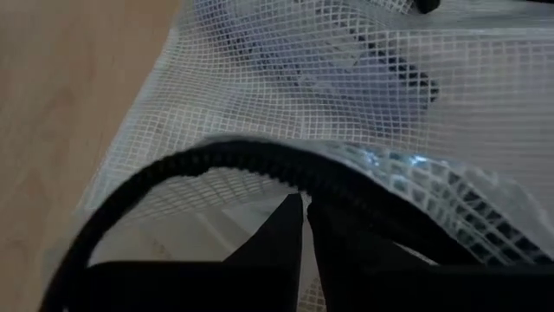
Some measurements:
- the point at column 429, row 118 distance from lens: 12.9cm
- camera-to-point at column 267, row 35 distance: 14.1cm
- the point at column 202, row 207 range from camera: 13.2cm
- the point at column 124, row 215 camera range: 13.4cm
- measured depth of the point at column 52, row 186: 13.7cm
